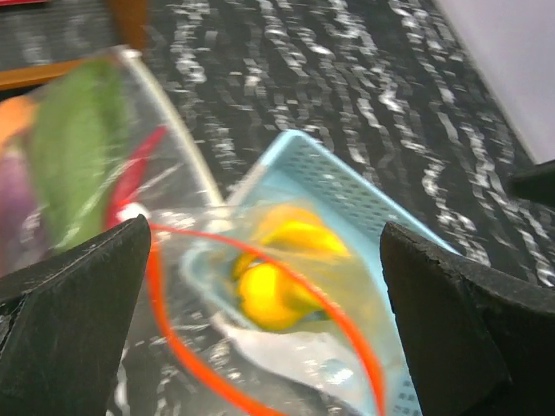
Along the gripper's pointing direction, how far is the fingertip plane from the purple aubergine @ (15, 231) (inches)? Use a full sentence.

Moving straight along its axis, the tool tip reaches the level of the purple aubergine @ (15, 231) after 4.0 inches.

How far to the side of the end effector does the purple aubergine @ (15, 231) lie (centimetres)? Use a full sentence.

The left-right offset of the purple aubergine @ (15, 231) with respect to the end effector is 22.2 centimetres left.

